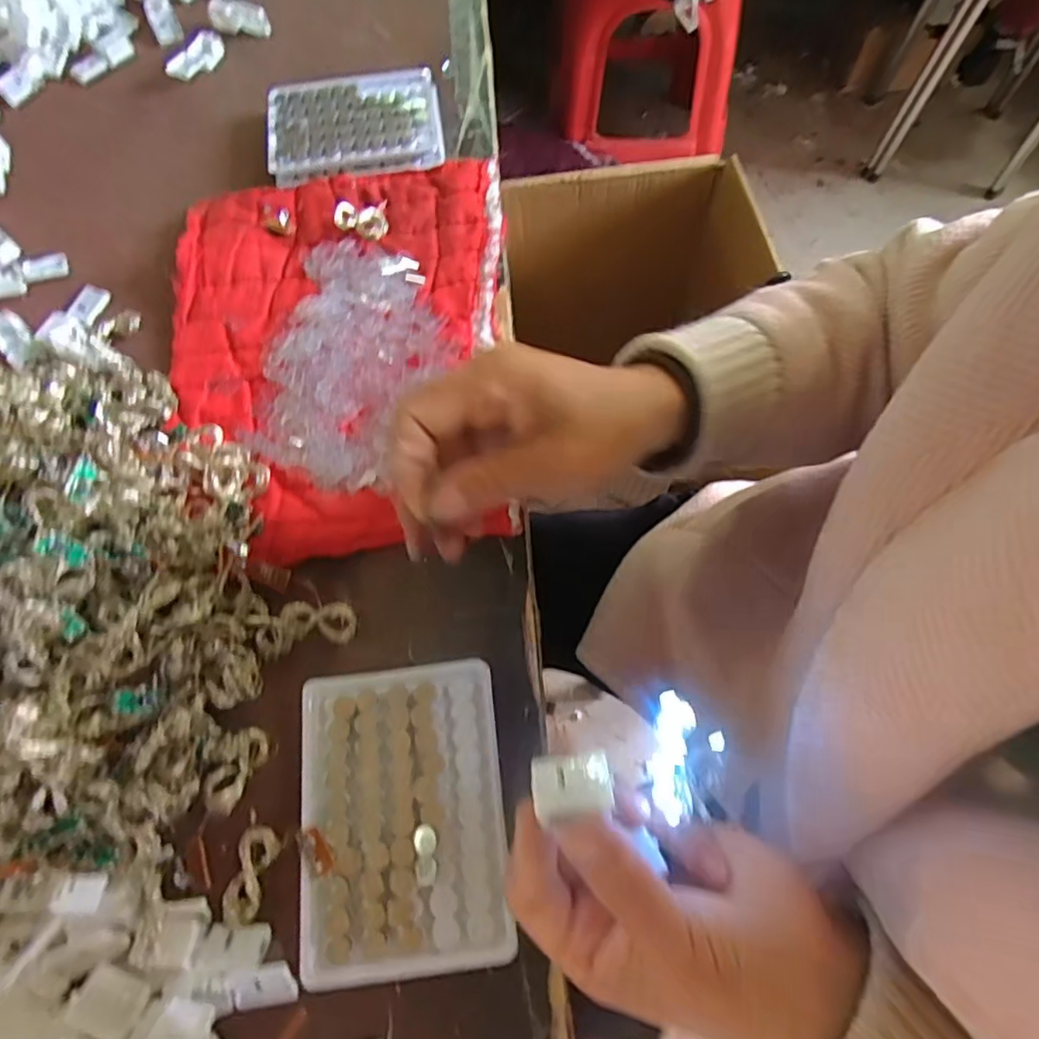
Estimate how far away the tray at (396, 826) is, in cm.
29.0
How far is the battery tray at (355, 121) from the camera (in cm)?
47.4
